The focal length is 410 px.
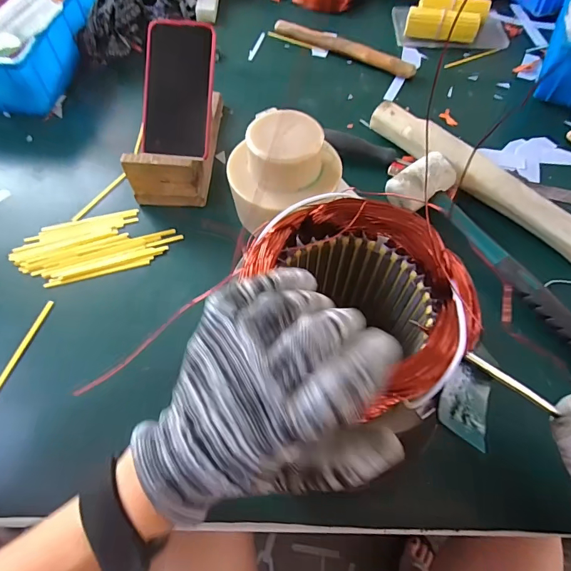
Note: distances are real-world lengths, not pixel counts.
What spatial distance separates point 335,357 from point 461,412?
100mm

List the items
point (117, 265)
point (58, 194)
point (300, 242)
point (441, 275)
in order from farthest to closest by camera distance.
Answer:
point (58, 194) > point (117, 265) > point (300, 242) > point (441, 275)

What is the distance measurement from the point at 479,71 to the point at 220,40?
16.27 inches

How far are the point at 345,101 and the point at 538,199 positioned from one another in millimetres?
297

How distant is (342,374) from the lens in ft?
0.548

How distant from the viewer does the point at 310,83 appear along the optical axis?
2.031 ft

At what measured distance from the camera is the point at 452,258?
0.816 ft

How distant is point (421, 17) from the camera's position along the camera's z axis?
64.6 centimetres

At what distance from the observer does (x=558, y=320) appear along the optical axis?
39.0cm

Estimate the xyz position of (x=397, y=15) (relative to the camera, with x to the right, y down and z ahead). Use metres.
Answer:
(0.192, -0.464, 0.699)

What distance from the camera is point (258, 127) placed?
37.7cm

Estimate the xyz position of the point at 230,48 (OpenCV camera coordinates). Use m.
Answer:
(-0.089, -0.383, 0.657)

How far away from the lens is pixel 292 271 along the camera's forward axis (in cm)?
21.2

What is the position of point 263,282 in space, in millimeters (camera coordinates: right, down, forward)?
(-11, -1, 203)

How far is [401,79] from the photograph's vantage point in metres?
0.613

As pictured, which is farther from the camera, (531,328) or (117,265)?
(117,265)

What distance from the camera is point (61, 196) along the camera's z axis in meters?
0.529

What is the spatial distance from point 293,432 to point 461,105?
0.587 m

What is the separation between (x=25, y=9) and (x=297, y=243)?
51.3 centimetres

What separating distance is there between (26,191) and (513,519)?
620mm

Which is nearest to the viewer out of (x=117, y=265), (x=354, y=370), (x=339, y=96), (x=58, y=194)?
(x=354, y=370)

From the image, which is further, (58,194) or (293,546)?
(293,546)

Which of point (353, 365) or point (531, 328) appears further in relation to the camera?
point (531, 328)
